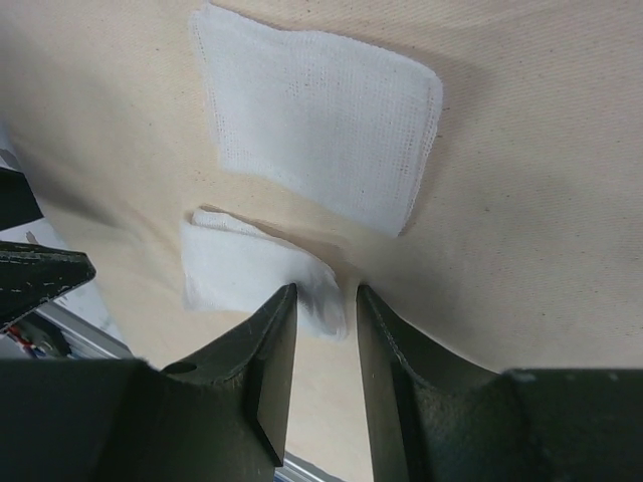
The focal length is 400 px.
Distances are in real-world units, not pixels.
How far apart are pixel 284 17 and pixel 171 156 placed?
0.240 feet

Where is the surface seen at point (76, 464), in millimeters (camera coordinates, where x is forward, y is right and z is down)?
(29, -19, 16)

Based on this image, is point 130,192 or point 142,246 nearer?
point 130,192

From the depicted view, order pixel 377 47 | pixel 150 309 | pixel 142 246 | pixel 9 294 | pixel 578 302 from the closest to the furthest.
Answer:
pixel 377 47 → pixel 578 302 → pixel 9 294 → pixel 142 246 → pixel 150 309

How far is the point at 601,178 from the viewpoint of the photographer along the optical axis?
0.09 meters

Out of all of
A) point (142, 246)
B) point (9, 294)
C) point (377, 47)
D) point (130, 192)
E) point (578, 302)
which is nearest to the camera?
point (377, 47)

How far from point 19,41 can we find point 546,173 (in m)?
0.18

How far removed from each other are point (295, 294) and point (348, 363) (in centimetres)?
5.5

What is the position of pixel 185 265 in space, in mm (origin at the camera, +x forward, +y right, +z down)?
(190, -69, 9)

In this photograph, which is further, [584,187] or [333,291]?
[333,291]

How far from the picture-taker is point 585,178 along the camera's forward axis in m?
0.09

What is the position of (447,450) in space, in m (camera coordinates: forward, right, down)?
(0.049, 0.015, 0.026)

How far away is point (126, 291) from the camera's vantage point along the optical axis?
0.25 meters

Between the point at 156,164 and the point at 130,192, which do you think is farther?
the point at 130,192

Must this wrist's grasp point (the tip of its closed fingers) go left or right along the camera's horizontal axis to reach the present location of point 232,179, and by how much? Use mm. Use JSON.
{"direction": "left", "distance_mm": 33}

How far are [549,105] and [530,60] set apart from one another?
0.40 inches

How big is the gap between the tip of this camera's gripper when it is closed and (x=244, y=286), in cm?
4.7

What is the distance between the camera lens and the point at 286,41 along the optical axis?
3.87 inches

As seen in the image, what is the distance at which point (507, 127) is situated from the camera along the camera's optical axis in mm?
89

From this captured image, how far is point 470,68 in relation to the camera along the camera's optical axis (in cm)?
8.5

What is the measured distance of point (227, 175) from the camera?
140mm

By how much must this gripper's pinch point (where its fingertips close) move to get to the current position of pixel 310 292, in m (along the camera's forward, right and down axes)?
(0.007, -0.006, 0.000)

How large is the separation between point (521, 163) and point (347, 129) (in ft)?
0.15

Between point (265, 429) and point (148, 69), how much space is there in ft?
0.37

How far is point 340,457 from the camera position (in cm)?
26.2

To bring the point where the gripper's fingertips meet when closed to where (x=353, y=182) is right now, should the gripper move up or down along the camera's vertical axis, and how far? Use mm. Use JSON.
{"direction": "up", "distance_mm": 37}

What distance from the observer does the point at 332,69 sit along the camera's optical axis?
98 millimetres
